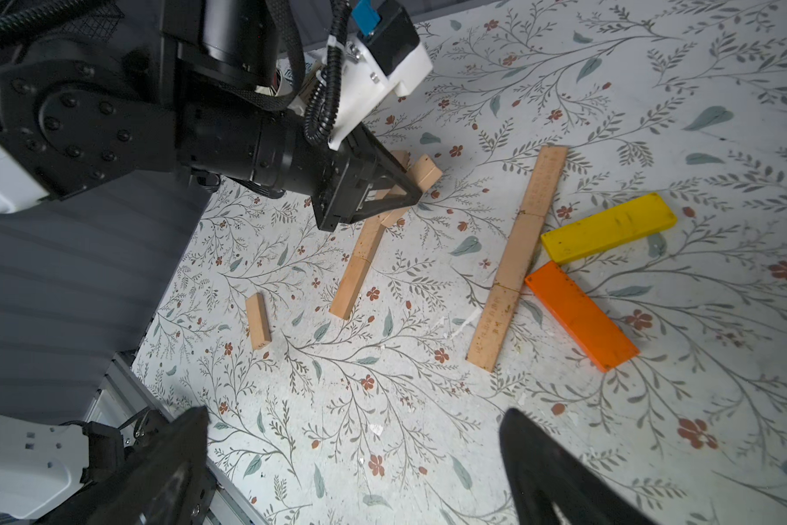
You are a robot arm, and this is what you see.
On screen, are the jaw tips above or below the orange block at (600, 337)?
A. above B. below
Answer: B.
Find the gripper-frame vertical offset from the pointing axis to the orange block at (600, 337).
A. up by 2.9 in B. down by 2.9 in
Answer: B.
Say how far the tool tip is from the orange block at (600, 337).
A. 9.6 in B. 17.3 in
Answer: A.
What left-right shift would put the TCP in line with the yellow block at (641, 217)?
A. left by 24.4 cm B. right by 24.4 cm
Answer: B.
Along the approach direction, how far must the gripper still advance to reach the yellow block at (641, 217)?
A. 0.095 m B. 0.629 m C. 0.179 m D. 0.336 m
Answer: C.
